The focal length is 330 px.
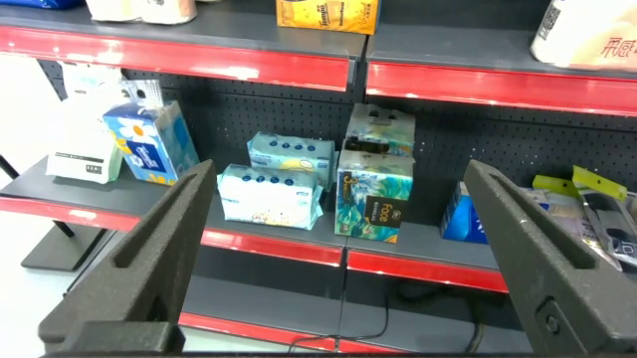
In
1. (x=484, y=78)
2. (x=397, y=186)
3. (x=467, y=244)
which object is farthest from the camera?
(x=467, y=244)

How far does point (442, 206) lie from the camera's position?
0.790 metres

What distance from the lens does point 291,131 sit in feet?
2.900

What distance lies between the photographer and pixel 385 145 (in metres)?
0.618

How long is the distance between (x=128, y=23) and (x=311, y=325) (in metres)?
0.828

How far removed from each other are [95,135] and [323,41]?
0.683 metres

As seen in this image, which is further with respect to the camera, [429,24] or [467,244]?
[467,244]

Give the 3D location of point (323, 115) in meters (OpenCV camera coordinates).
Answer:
(0.015, -0.174, 0.835)

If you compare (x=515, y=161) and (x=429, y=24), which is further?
(x=515, y=161)

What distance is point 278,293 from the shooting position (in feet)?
3.253

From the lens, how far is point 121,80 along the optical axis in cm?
75.7

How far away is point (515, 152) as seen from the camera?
80.0cm

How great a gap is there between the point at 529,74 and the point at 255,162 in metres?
0.570

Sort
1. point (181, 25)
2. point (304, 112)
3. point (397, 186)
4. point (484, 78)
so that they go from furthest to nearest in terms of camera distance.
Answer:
1. point (304, 112)
2. point (397, 186)
3. point (181, 25)
4. point (484, 78)

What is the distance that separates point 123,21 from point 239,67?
0.214 metres

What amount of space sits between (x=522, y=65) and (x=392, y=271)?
0.444 meters

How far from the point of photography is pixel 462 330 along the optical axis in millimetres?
932

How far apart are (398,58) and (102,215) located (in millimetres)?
734

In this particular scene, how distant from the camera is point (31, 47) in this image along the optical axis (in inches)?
18.99

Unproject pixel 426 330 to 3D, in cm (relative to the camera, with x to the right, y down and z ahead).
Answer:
(31.1, 42.2, 92.9)

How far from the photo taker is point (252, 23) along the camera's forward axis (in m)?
0.493

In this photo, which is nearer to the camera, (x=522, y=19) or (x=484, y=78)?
(x=484, y=78)

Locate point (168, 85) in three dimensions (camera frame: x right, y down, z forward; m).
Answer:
(-0.393, -0.260, 0.853)
